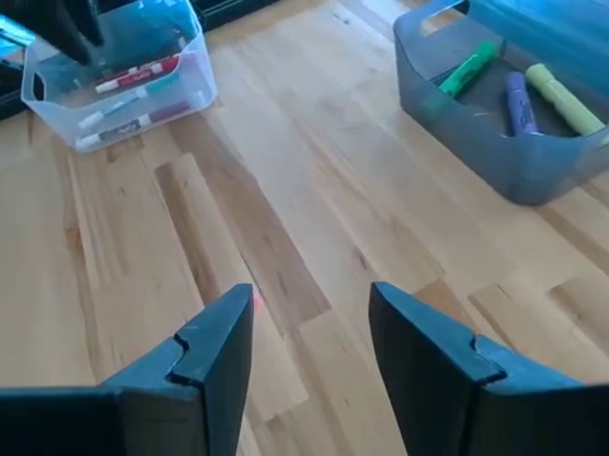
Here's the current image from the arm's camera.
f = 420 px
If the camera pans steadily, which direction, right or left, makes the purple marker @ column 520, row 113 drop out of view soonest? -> Left
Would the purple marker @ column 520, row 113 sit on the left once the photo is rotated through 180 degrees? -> Yes
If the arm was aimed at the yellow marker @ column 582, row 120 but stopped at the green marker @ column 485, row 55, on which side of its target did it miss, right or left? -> Left
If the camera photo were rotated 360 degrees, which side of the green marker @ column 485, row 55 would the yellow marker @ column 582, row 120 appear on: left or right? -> Right
